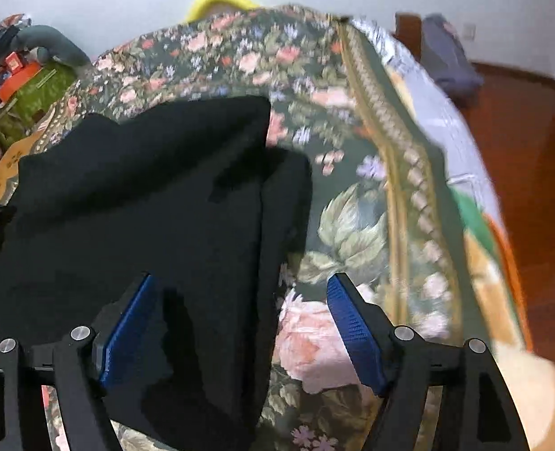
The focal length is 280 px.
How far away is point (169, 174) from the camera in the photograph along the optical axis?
14.1cm

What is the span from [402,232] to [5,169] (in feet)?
3.30

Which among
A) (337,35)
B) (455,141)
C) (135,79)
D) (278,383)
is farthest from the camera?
(135,79)

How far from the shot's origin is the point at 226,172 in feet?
0.46

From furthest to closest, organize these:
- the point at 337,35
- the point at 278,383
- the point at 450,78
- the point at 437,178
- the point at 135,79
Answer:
the point at 450,78 → the point at 135,79 → the point at 337,35 → the point at 437,178 → the point at 278,383

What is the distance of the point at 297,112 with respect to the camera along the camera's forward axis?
21.6 centimetres

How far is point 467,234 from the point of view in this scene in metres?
0.15

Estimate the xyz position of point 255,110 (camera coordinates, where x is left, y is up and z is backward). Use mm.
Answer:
(11, 64, -145)

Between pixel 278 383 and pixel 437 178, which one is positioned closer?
pixel 278 383

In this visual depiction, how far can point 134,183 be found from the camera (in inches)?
5.50

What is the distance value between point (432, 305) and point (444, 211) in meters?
0.07

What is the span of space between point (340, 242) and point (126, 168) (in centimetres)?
12.6

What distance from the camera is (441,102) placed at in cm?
30.3

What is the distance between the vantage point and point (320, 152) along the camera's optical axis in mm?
182

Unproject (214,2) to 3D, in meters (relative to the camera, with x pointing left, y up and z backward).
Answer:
(0.255, 1.038, -0.955)

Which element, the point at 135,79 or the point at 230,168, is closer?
the point at 230,168

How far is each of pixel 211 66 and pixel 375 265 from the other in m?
0.48

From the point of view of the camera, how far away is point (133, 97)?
0.42 meters

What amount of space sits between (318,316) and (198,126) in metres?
0.12

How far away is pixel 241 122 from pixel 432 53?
1205 mm

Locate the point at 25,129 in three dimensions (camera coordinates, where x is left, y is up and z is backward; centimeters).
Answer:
(142.7, 53.7, -101.9)

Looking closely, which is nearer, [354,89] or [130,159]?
[130,159]

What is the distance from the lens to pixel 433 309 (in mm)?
115
